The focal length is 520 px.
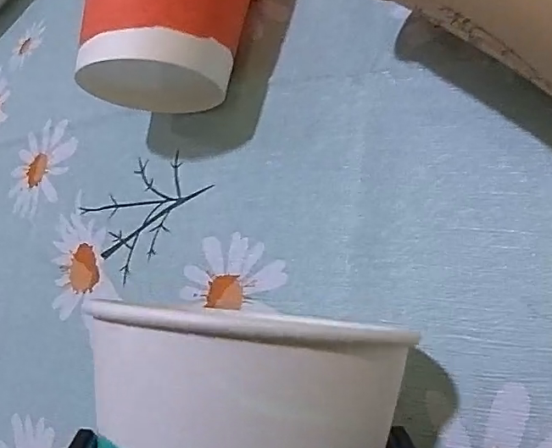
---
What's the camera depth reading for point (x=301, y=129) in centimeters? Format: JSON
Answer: {"answer_cm": 17.3}
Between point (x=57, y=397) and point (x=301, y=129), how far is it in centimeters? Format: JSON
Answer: {"answer_cm": 14.5}
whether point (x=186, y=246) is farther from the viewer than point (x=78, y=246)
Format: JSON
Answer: {"answer": false}
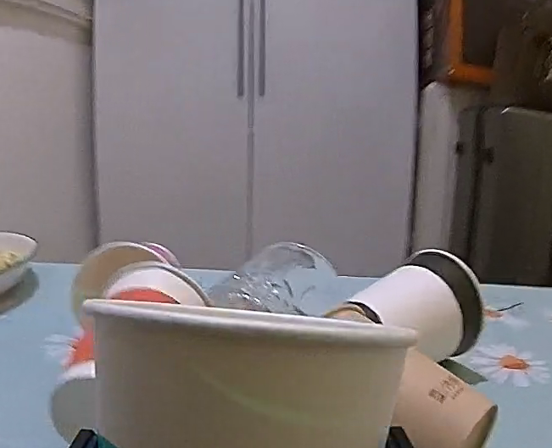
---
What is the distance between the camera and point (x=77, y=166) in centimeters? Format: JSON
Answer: {"answer_cm": 155.9}
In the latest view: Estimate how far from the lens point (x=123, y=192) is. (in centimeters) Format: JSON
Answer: {"answer_cm": 164.3}
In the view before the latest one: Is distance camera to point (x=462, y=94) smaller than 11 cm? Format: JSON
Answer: {"answer": false}
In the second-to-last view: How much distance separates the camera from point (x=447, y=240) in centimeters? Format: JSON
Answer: {"answer_cm": 13.7}
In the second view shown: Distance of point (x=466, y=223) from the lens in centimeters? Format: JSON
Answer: {"answer_cm": 125.4}
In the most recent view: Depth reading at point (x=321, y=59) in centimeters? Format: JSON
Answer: {"answer_cm": 153.5}
